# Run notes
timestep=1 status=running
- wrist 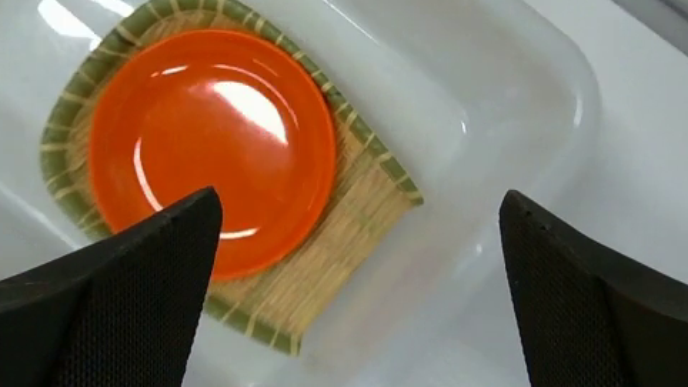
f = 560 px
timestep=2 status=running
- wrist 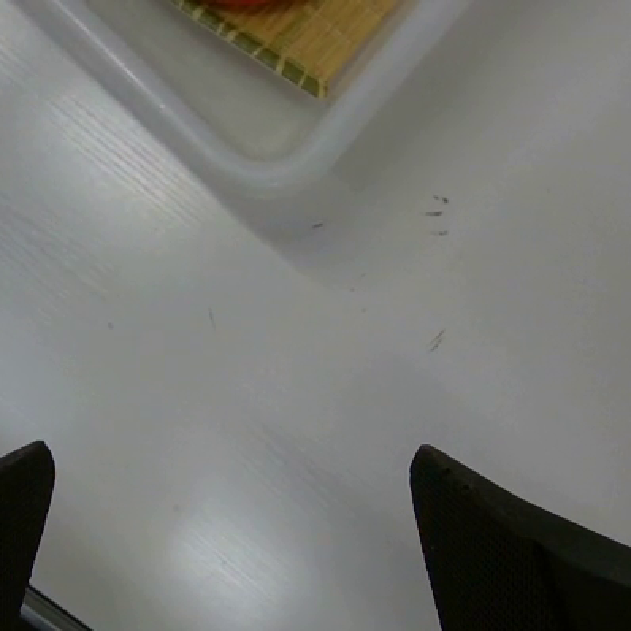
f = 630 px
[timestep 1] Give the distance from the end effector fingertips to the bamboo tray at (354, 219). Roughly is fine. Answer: 20 centimetres
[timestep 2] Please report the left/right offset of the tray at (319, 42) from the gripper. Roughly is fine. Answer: 4 centimetres to the right
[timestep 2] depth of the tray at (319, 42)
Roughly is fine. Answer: 38 centimetres
